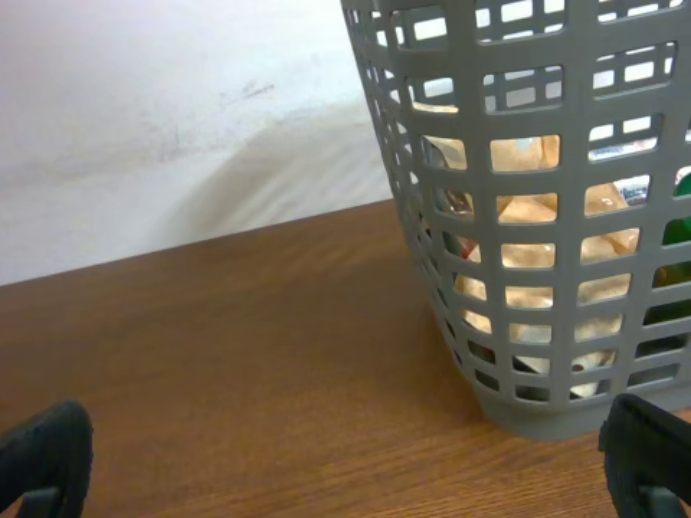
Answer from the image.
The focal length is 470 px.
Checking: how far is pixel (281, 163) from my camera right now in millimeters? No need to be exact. The camera is 593 mm from pixel (281, 163).
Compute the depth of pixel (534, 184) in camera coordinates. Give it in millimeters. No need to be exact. It's 168 mm away.
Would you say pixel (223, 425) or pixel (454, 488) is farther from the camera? Pixel (223, 425) is further away.
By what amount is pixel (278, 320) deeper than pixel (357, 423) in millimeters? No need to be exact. About 126 mm.
